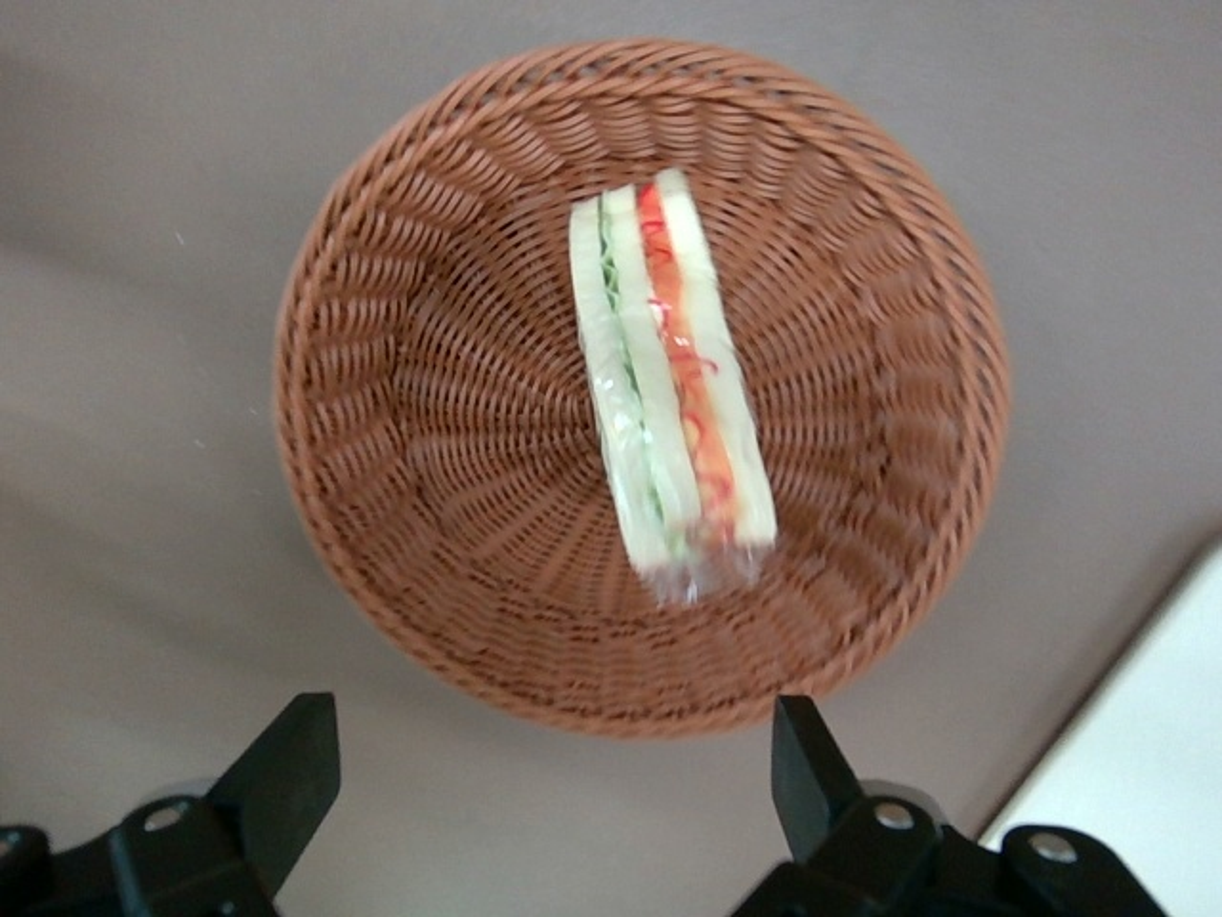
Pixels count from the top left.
Keeping the basket @ (384, 480) where it is, which way must the sandwich be moved to reach it, right or left?
Answer:
left
Compared with 0.16 m, is the basket @ (384, 480) wider?
Answer:
yep
